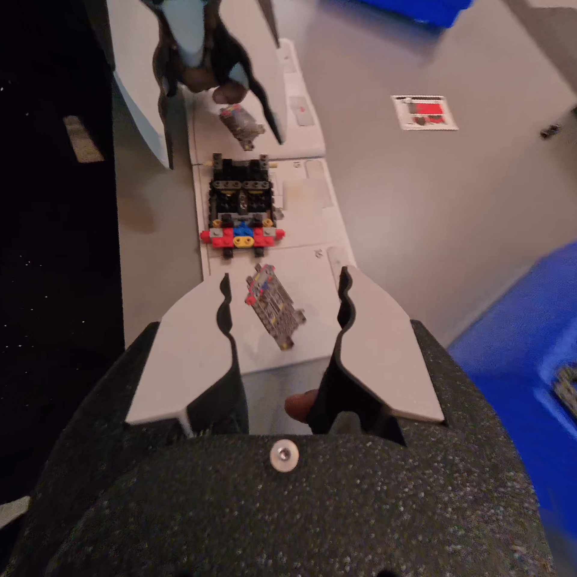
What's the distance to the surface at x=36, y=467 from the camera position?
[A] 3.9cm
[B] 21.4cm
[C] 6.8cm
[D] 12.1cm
[B] 21.4cm
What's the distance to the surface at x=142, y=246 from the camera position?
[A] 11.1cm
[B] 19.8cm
[B] 19.8cm
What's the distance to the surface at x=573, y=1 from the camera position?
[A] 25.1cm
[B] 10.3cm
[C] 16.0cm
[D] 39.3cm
[D] 39.3cm
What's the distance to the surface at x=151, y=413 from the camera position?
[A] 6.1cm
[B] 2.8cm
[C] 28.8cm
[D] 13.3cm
[A] 6.1cm
